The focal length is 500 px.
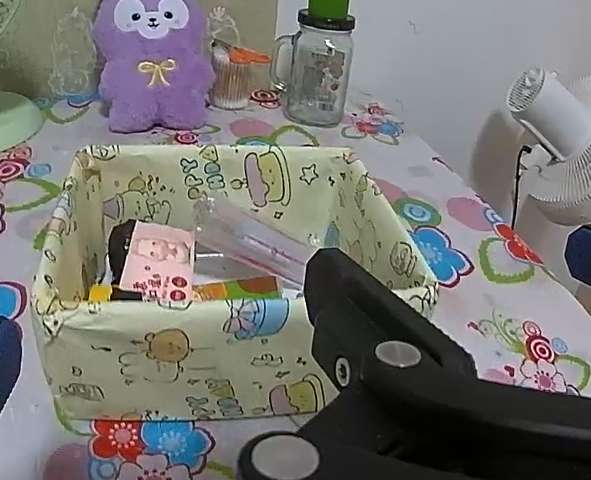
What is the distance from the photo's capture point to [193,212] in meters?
0.342

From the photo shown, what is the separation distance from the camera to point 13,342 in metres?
0.100

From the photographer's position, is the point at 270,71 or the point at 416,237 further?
the point at 270,71

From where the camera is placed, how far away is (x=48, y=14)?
54.5cm

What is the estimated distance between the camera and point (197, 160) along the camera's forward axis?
0.323 meters

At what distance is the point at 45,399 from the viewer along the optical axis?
0.832 ft

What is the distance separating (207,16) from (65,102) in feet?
0.756

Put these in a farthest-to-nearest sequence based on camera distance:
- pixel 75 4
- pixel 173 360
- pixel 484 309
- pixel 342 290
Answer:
pixel 75 4
pixel 484 309
pixel 173 360
pixel 342 290

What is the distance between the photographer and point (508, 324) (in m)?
0.367

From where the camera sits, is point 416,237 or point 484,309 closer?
point 484,309

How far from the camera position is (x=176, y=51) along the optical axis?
528mm

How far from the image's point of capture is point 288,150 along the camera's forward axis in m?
0.337

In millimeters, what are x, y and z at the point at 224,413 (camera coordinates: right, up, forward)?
(-36, -96, 259)

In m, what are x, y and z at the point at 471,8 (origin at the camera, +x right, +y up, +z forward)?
(0.319, 0.380, 0.744)

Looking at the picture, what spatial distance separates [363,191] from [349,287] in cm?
22.7

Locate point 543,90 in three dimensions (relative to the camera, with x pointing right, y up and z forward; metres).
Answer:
(0.403, 0.219, 0.689)

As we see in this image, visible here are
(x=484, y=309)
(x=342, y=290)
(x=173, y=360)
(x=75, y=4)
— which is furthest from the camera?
(x=75, y=4)

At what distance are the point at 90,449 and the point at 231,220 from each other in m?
0.167

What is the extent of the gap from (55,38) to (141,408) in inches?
21.36

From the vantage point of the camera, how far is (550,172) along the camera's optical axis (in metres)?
0.781

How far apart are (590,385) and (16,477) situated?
38.6cm

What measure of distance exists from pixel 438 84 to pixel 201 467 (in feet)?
2.463

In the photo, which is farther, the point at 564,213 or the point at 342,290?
the point at 564,213
